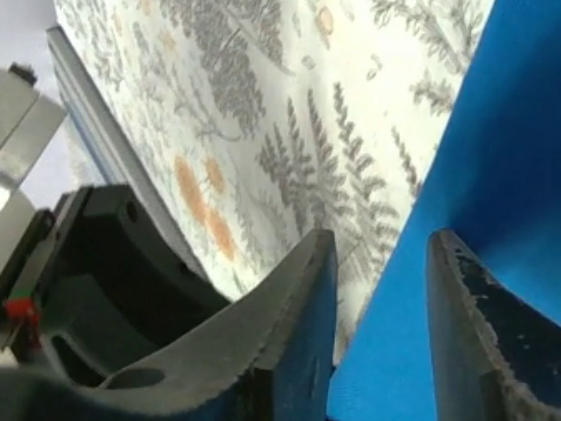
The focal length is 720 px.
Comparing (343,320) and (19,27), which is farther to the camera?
(19,27)

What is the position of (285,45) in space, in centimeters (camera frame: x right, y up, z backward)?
(0.2, 5.5, -23.7)

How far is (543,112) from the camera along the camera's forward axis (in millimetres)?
128

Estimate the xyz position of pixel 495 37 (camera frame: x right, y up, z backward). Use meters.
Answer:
(0.041, 0.033, -0.131)

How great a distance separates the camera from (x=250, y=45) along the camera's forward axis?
26.4cm

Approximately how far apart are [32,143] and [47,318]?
5.3 cm

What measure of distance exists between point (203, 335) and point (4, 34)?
609 millimetres

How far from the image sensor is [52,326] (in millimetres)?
225

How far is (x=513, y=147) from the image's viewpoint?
0.138 m

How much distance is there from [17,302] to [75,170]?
539 mm

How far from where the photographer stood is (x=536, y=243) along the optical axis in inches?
5.67

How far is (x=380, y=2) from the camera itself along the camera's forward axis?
0.179 metres

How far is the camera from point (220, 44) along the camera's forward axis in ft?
0.951

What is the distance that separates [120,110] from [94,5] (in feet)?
0.245

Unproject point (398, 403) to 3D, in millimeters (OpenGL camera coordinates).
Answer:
(38, -60, -228)

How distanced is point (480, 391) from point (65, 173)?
2.475ft

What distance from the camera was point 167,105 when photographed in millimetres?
393

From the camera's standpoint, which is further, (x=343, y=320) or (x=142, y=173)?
(x=142, y=173)

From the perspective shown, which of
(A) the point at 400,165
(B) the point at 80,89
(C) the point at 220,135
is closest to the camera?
(A) the point at 400,165

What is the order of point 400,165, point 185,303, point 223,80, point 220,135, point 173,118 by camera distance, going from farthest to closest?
point 173,118, point 220,135, point 223,80, point 185,303, point 400,165

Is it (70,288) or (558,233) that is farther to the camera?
(70,288)

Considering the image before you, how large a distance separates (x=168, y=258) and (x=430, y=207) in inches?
5.17

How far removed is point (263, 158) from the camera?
0.291m
